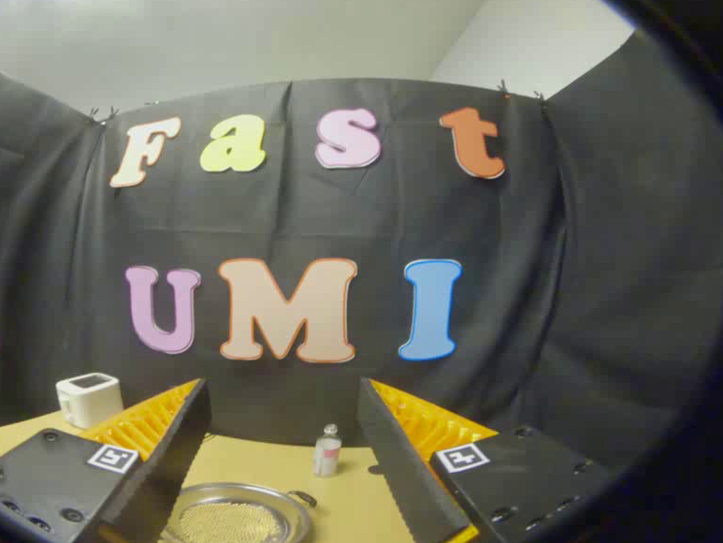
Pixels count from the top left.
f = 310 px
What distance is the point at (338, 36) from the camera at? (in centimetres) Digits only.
137.4

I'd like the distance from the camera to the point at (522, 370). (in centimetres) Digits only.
81.5

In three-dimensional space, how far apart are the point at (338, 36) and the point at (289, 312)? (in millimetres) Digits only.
1945

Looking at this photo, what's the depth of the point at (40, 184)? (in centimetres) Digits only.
51.3

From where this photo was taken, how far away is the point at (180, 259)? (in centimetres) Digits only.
73.7

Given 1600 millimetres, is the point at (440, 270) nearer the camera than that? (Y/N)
Y.

